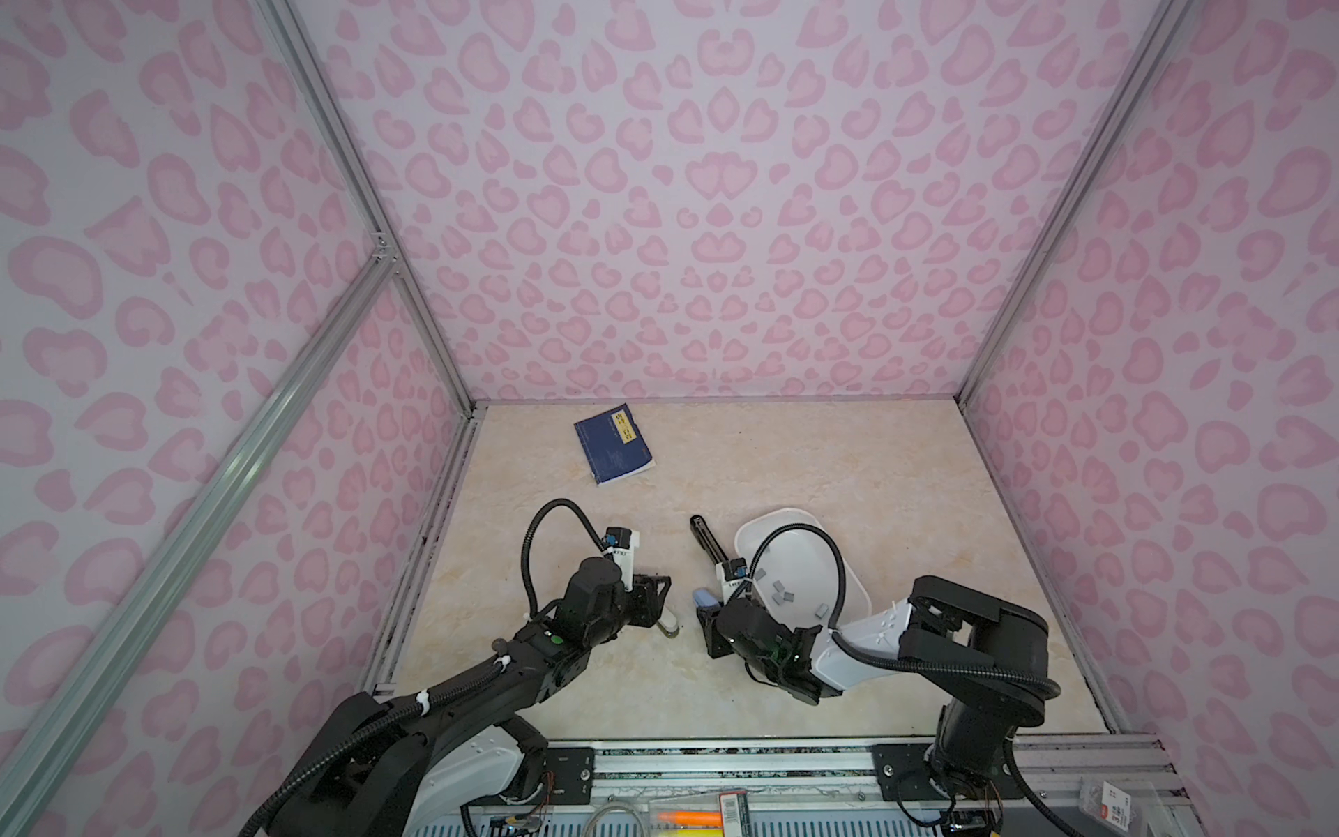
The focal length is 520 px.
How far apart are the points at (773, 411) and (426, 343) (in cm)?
77.0
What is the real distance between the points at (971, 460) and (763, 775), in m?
0.766
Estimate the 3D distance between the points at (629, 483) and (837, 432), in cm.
48.3
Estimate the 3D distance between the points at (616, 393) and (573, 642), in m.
0.702
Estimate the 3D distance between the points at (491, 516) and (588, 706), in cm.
42.3
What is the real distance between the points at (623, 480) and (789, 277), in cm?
52.8
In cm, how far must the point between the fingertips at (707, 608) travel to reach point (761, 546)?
18.1
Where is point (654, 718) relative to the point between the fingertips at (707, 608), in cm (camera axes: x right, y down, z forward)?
-8.5, 14.0, -9.2
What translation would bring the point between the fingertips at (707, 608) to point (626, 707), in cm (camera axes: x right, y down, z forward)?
-12.9, 12.8, -8.4
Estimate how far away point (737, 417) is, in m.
1.217
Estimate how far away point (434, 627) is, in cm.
90.2
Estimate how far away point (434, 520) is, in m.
1.074
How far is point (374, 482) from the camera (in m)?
0.940
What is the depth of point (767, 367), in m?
1.201
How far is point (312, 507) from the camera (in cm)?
79.0
